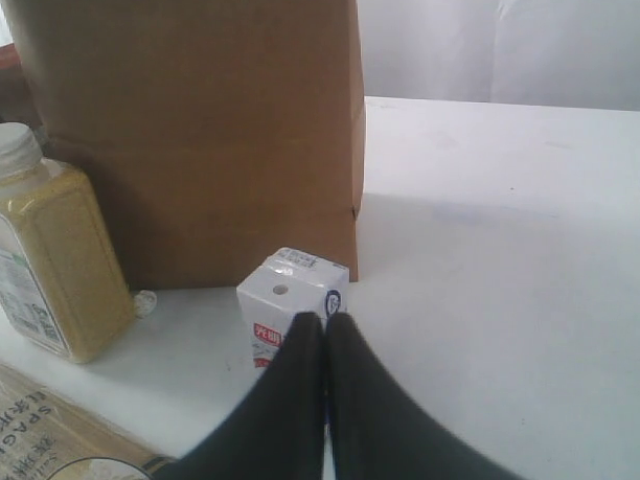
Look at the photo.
The surface at (371, 231) — depth? Give it in centimeters. 46.9 cm.
Looking at this photo, what's the depth of the carton at (286, 301)? Give it in centimeters. 26.6 cm.
Range to the surface at (434, 208)? Give it in centimeters. 49.2 cm.
Which lies at a shorter distance from the camera: the surface at (615, 44) or the surface at (473, 222)? The surface at (473, 222).
Please compute the straight-line distance between the surface at (434, 208) and the carton at (286, 301). Give it in centimeters. 26.6 cm.
How far away does the surface at (179, 151) sit from the point where this was shot? Give it in centimeters. 33.6 cm.
Estimate depth: the surface at (113, 185). Give it in centimeters. 35.5 cm.
